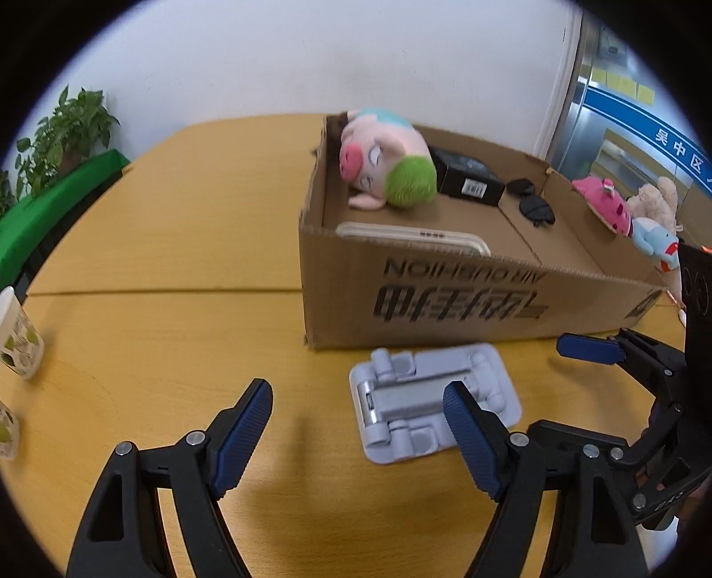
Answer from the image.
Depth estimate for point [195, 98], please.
Point [195, 98] sits about 57.8 centimeters away.
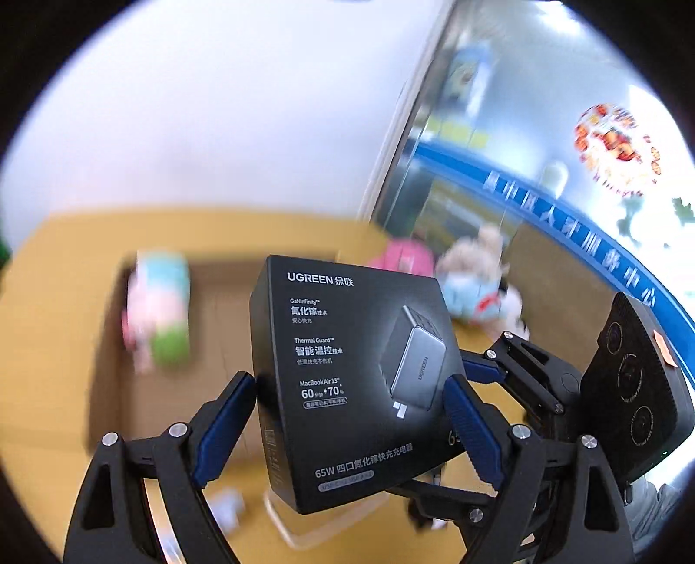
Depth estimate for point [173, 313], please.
Point [173, 313] sits about 30.6 centimeters away.
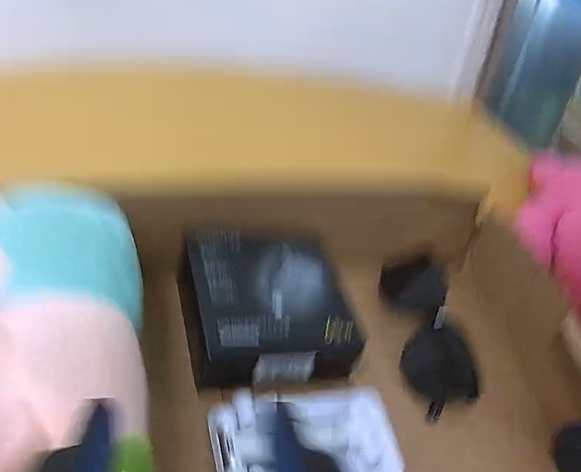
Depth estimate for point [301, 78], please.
Point [301, 78] sits about 80.5 centimeters away.
